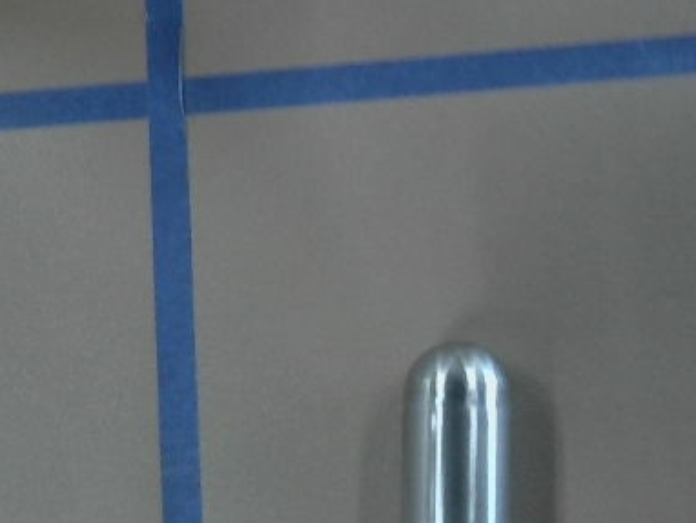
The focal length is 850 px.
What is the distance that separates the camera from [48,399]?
215 mm

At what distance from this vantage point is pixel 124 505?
8.29 inches

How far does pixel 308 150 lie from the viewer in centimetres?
20.9

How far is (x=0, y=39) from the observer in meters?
0.224

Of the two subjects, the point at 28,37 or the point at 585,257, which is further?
the point at 28,37

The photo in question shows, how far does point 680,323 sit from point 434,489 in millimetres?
69

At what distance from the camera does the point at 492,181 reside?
0.202 metres

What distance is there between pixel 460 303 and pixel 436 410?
1.14 inches

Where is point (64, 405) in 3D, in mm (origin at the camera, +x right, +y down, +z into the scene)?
(-70, 36, 215)

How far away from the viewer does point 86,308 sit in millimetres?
215

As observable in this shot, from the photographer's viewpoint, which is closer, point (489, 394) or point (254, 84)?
point (489, 394)

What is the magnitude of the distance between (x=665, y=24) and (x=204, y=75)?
0.113 m

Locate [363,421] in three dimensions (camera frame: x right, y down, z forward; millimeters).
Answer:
(4, 38, 203)

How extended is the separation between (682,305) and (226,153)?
0.379 ft

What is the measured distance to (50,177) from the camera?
0.719 feet

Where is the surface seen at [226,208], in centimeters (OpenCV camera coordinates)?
(-3.0, -1.3, 21.2)

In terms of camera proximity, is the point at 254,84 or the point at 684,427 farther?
the point at 254,84

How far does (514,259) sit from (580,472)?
52 mm

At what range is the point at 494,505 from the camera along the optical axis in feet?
0.596

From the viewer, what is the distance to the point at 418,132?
20.5cm

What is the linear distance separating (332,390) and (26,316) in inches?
3.13
